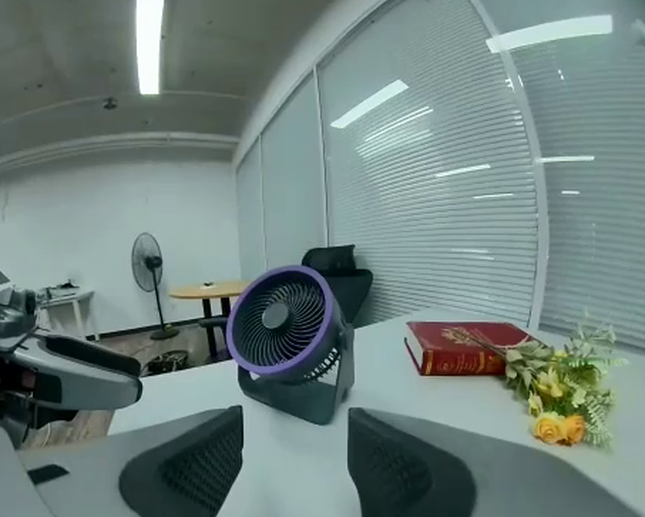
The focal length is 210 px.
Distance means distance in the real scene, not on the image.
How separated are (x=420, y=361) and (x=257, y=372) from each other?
293 millimetres

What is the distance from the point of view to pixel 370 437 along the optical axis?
0.064 m

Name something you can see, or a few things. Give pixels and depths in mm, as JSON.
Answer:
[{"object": "fan", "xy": [289, 338], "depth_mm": 244}]

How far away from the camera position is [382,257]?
107.8 cm

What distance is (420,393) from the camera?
281mm

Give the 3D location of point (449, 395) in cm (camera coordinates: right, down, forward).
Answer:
(20.4, 19.8, 26.9)

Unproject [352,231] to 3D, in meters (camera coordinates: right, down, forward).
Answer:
(0.170, -0.155, 1.250)

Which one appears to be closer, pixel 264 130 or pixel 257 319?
pixel 257 319

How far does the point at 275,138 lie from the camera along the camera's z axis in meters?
2.033

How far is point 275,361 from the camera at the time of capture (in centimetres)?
22.8

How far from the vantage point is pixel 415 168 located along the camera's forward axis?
36.22 inches

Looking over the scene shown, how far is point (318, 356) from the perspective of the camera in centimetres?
21.2

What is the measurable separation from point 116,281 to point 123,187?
137.7 centimetres

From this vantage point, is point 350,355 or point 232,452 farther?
point 350,355

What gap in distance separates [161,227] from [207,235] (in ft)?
2.259

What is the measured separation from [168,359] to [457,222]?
92.56 inches

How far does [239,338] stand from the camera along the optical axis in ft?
0.835

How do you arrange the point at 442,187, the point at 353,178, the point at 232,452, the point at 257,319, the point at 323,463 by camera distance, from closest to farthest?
the point at 232,452
the point at 323,463
the point at 257,319
the point at 442,187
the point at 353,178
